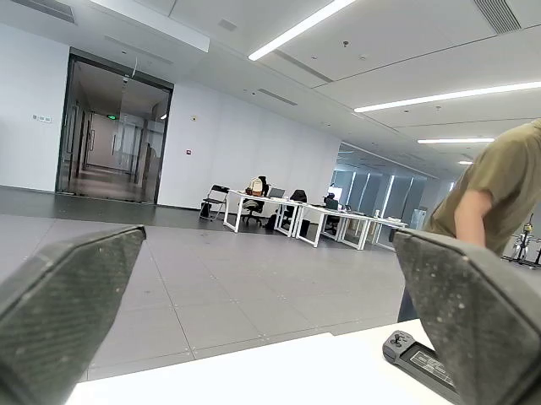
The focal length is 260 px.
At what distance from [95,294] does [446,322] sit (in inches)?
3.81

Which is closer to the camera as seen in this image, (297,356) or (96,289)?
(96,289)

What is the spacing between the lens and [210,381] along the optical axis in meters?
0.36

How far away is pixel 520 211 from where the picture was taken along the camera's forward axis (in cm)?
86.0

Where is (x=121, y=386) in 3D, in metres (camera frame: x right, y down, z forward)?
(-0.186, 0.214, 0.323)

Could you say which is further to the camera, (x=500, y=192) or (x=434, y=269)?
(x=500, y=192)

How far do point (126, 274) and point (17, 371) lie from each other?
0.04 m

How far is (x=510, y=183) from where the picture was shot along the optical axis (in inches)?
31.79

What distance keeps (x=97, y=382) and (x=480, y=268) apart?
1.376 feet

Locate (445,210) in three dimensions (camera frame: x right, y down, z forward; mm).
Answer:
(661, -27, 966)

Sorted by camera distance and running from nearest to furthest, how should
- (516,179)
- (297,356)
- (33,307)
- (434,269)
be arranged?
(33,307) < (434,269) < (297,356) < (516,179)

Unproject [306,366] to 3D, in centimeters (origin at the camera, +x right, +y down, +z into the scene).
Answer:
(6.2, 24.8, 42.8)

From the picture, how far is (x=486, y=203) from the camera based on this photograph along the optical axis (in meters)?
0.82

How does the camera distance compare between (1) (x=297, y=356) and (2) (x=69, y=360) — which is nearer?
(2) (x=69, y=360)

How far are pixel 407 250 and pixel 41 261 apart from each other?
0.10 m

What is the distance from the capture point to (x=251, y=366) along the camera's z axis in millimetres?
404

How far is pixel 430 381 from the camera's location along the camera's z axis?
0.42 meters

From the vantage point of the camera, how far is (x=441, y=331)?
0.07 metres

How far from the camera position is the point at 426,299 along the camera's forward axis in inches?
3.06

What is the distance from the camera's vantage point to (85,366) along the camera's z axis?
0.07m

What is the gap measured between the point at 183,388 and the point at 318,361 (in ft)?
0.74

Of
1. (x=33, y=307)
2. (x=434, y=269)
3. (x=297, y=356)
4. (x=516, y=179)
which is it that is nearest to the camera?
(x=33, y=307)

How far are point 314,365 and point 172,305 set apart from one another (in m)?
1.66
